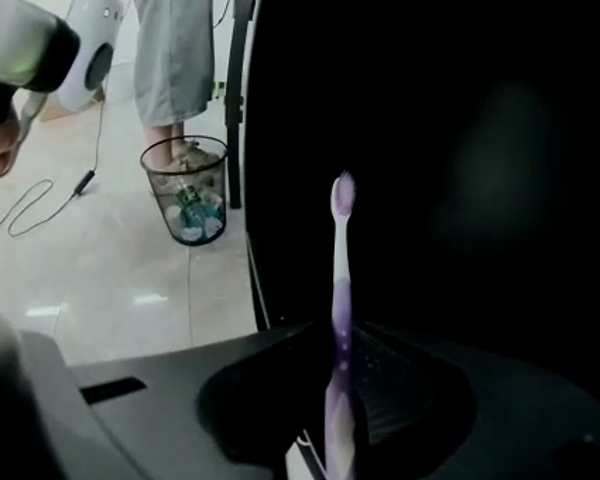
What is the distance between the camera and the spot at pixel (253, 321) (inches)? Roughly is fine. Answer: 21 inches
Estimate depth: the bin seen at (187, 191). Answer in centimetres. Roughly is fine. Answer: 55 centimetres
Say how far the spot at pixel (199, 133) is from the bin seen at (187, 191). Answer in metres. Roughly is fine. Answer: 1.05 metres
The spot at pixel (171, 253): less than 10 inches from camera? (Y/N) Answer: N
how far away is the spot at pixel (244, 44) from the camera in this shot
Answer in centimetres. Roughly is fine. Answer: 44 centimetres
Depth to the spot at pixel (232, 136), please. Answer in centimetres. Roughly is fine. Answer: 63 centimetres
